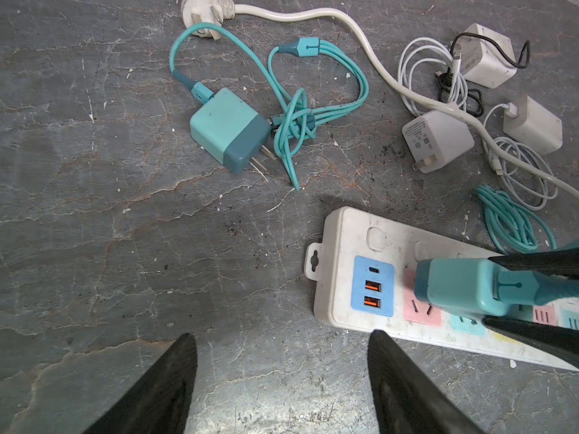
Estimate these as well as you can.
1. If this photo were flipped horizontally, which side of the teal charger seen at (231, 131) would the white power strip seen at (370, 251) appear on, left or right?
Left
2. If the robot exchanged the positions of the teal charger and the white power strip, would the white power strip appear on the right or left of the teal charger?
Left
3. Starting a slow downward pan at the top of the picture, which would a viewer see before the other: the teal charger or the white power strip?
The teal charger
